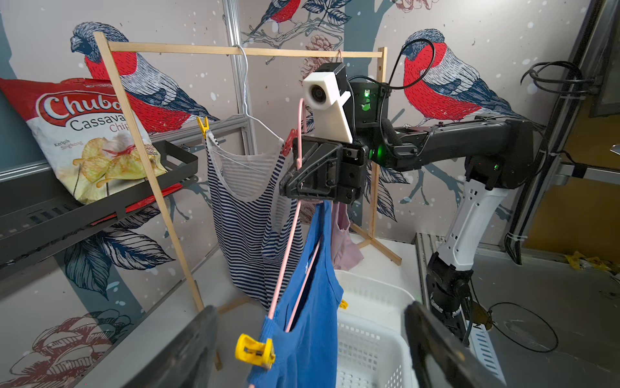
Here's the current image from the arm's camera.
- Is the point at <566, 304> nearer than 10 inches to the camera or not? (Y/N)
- N
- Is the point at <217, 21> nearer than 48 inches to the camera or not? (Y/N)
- Y
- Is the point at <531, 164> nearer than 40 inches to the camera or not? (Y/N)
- Y
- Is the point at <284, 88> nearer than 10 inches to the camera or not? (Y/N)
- N
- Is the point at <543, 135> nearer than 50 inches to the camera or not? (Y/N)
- Y
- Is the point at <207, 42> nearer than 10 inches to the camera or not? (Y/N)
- N
